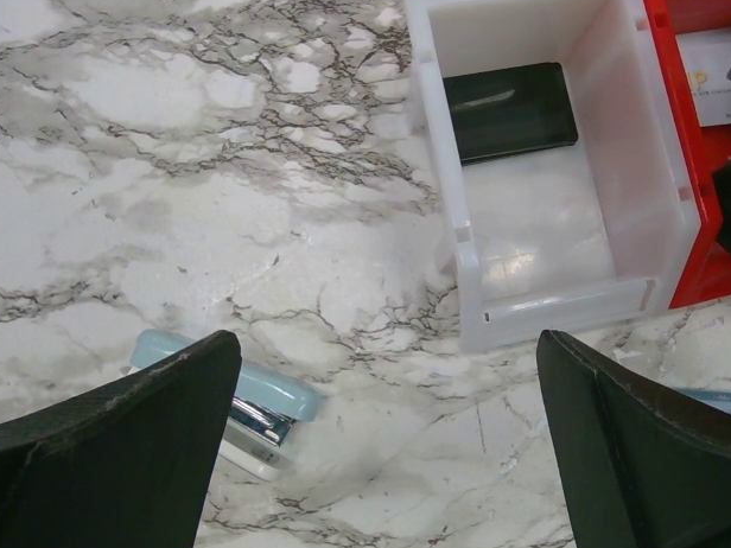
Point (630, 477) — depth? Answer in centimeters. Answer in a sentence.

Measured from the camera, point (630, 477) is 8.5 centimeters away.

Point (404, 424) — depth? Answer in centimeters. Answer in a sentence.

Measured from the camera, point (404, 424) is 30.2 centimeters away.

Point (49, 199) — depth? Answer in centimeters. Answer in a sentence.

Measured from the camera, point (49, 199) is 32.5 centimeters away.

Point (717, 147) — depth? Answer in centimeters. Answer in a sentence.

Measured from the camera, point (717, 147) is 31.0 centimeters away.

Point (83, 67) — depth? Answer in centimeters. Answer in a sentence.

Measured from the camera, point (83, 67) is 33.5 centimeters away.

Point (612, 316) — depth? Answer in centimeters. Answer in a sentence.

Measured from the camera, point (612, 316) is 27.6 centimeters away.

